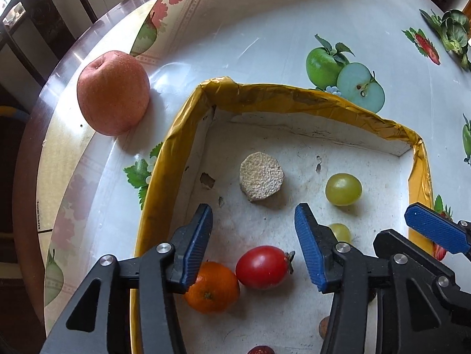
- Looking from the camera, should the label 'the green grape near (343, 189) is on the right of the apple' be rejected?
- No
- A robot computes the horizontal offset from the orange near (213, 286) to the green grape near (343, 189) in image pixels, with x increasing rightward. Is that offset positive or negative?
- Positive
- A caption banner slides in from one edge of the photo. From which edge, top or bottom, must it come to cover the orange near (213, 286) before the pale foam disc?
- Bottom
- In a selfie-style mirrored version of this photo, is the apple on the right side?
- Yes
